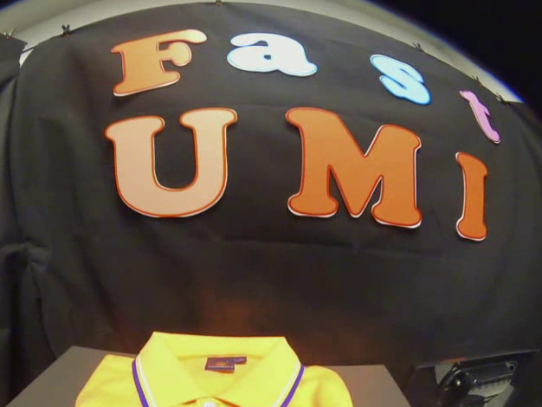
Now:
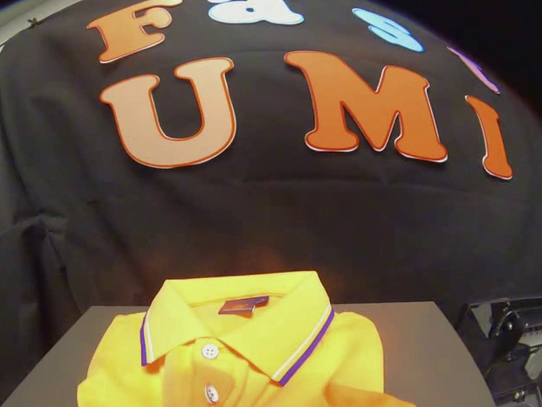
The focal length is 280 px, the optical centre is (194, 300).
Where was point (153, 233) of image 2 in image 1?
[130, 277]
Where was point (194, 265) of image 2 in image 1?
[166, 312]
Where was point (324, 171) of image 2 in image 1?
[300, 234]
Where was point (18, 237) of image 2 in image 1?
[1, 261]
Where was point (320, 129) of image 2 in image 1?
[304, 193]
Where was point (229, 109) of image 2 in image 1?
[223, 165]
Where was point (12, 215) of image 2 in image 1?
[0, 237]
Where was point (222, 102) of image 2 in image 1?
[218, 157]
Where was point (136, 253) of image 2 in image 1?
[112, 294]
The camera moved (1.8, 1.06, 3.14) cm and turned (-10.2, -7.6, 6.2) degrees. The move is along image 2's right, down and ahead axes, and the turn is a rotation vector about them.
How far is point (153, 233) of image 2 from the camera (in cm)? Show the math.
In image 1: (130, 277)
Lens distortion: too large to triangulate
Depth by eye ~ 69.2 cm
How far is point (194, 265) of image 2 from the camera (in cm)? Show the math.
In image 1: (166, 312)
Lens distortion: too large to triangulate
Depth by eye ~ 72.3 cm
